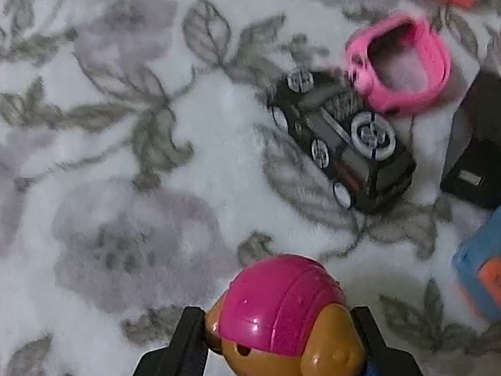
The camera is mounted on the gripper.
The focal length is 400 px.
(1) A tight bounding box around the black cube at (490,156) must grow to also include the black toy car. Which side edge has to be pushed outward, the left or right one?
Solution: left
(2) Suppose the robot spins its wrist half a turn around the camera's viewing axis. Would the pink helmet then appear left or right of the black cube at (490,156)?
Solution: right
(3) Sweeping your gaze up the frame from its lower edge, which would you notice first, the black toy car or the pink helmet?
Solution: the pink helmet
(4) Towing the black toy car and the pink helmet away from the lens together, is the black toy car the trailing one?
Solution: no
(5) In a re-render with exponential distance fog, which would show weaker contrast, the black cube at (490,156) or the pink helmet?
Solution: the black cube
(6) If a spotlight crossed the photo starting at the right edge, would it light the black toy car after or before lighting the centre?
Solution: before
